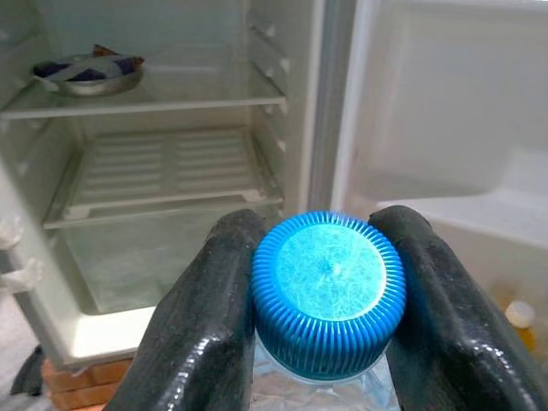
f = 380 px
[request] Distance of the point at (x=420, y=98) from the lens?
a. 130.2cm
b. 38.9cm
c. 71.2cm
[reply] b.
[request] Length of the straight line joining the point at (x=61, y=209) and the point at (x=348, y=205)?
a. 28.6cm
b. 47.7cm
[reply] b.
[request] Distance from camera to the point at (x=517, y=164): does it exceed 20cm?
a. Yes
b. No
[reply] a.
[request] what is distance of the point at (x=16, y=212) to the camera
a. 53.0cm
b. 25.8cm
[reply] a.
